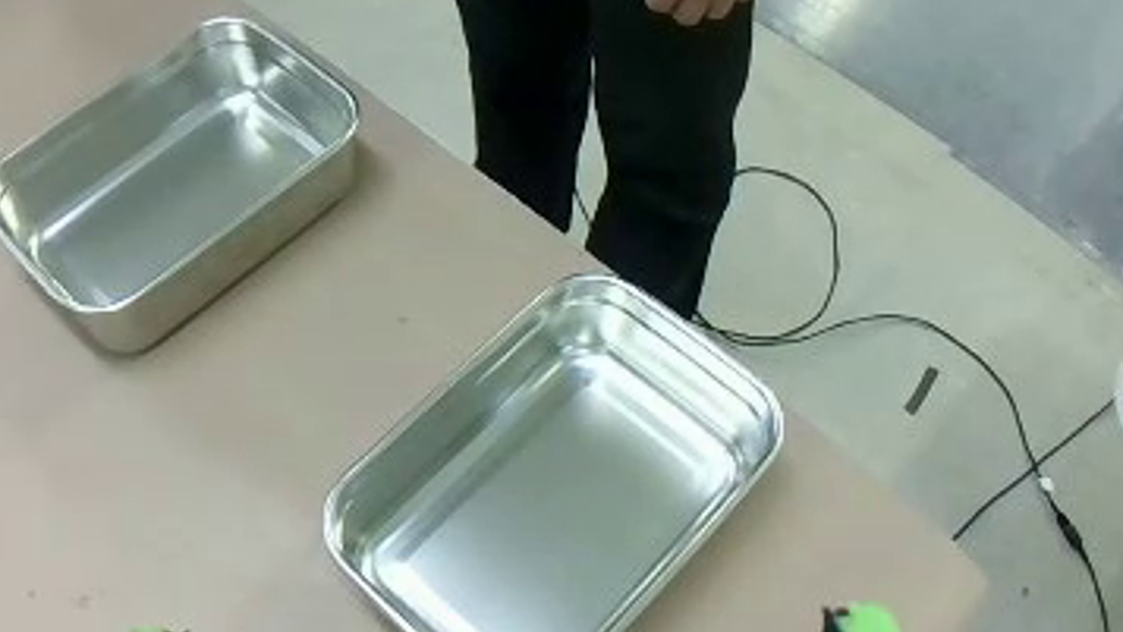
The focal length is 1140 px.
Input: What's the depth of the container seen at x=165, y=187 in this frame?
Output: Around 24.3 inches.
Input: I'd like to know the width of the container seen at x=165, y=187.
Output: Around 7.4 inches.
